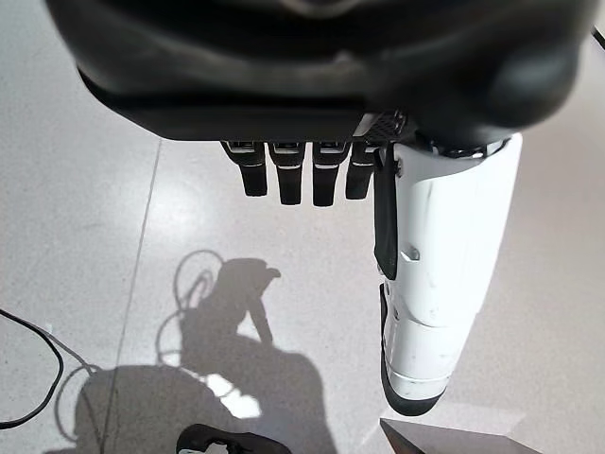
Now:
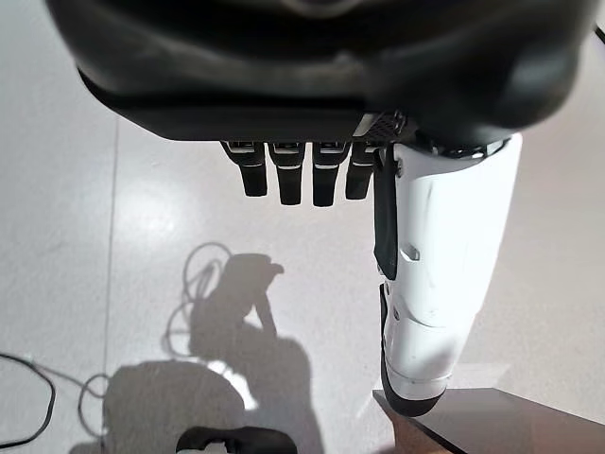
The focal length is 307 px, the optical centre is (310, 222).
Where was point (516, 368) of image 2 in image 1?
[531, 419]
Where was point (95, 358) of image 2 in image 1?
[112, 338]
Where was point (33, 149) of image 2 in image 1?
[85, 131]
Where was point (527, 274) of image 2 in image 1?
[550, 322]
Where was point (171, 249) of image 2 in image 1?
[199, 243]
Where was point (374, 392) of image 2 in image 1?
[382, 420]
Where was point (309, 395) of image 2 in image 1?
[315, 412]
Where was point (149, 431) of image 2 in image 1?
[152, 422]
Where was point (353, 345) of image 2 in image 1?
[364, 368]
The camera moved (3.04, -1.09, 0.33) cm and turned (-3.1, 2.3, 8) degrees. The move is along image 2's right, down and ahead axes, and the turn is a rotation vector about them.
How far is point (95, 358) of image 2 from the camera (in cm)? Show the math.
Same point in image 1: (112, 338)
Lens distortion: small
Corrected for the turn = (112, 338) rotated by (3.1, -2.3, -8) degrees = (116, 349)
Parallax in x = 116 − 95 = 21 px
Pixels from centre = 116 − 310 = -194 px
Depth = (focal length × move right − pixels from centre × move ahead) / parallax = (307 × 3.04 − (-194) × 0.33) / 21 = (933.28 − (-64.02)) / 21 = 997.3 / 21 = 47.5 cm
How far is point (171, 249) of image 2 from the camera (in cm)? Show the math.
Same point in image 1: (199, 243)
Lens distortion: small
Corrected for the turn = (199, 243) rotated by (3.1, -2.3, -8) degrees = (188, 243)
Parallax in x = 188 − 171 = 17 px
Pixels from centre = 188 − 310 = -122 px
Depth = (focal length × move right − pixels from centre × move ahead) / parallax = (307 × 3.04 − (-122) × 0.33) / 17 = (933.28 − (-40.26)) / 17 = 973.54 / 17 = 57.3 cm
